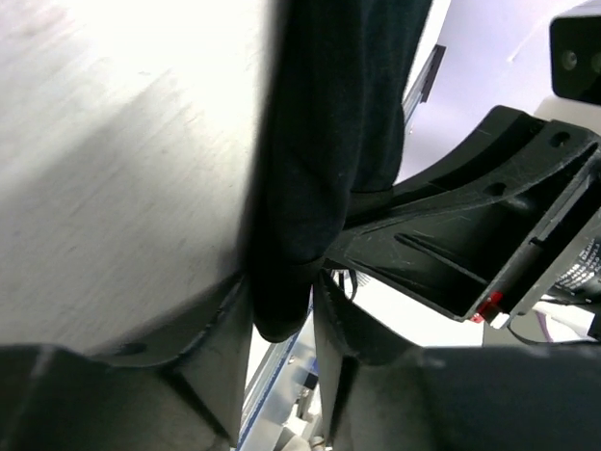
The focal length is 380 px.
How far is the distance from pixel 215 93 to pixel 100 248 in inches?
1.58

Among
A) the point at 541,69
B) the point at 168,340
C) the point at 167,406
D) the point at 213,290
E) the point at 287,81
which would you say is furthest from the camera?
the point at 541,69

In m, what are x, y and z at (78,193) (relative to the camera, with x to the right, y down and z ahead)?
(-0.035, -0.005, 0.059)

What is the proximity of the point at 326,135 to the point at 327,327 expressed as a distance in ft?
0.173

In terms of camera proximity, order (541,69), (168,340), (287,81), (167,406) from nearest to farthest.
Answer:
(167,406)
(168,340)
(287,81)
(541,69)

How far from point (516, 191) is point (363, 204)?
61 millimetres

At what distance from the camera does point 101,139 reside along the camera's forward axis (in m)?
0.059

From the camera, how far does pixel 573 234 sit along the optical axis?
15.8 centimetres

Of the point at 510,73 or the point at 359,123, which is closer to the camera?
the point at 359,123

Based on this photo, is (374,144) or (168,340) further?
(374,144)

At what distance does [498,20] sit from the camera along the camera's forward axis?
1.689ft

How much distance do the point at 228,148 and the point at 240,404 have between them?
0.240ft

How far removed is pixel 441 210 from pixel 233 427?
11.2cm

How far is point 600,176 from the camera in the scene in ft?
0.512

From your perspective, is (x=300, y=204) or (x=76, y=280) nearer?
(x=76, y=280)

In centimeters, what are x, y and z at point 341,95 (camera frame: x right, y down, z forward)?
(1.1, -3.5, 10.2)

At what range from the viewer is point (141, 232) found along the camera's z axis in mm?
77

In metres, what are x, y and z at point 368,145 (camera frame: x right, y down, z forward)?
(0.024, -0.028, 0.133)

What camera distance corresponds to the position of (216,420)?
77 mm

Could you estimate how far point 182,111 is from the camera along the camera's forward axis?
0.245ft

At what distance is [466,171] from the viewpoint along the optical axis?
183 mm

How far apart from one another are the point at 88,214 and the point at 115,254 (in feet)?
0.042

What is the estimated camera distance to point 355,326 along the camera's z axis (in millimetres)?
87
